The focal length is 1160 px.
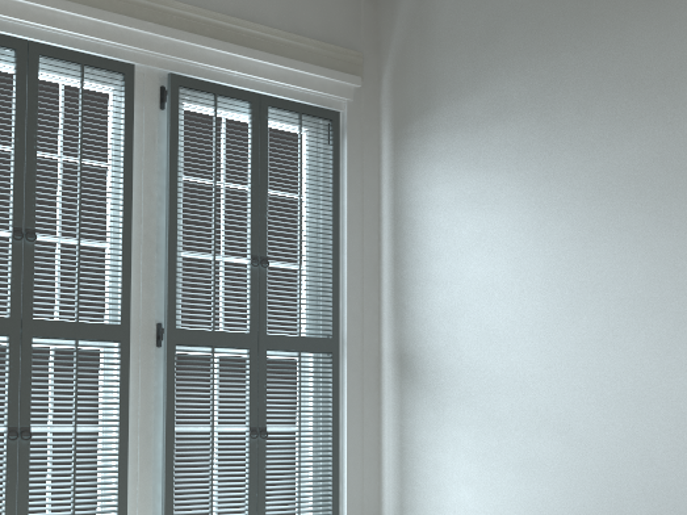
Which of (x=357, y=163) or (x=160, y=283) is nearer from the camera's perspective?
(x=160, y=283)

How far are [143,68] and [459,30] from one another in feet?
4.33

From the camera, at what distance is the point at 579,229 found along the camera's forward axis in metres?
4.30

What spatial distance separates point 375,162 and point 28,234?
1.73 metres

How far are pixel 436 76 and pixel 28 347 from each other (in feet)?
6.78

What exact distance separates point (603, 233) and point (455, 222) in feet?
2.34

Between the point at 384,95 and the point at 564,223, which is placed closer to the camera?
the point at 564,223

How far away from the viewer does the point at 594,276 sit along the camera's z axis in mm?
4230

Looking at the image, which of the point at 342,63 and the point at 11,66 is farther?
the point at 342,63

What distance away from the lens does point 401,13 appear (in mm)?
5099

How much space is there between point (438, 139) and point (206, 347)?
1.32 m

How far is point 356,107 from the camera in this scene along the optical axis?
508 centimetres

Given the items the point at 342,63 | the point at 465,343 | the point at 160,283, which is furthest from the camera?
the point at 342,63

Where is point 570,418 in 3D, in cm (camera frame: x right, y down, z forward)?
(82, 58, 424)

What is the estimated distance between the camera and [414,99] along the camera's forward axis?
16.4 feet

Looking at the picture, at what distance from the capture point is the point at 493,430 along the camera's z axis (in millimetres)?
4501

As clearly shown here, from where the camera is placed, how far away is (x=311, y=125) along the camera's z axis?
4.95m

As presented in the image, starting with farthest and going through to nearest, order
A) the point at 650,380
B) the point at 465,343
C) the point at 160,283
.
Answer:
the point at 465,343
the point at 160,283
the point at 650,380

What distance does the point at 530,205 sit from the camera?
4.48m

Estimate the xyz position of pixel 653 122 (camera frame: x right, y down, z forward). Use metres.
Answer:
(1.06, -0.46, 4.12)

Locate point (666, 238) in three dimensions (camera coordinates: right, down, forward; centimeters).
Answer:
(109, -6, 403)

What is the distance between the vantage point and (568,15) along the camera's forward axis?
444 cm

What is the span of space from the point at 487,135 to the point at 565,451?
50.2 inches
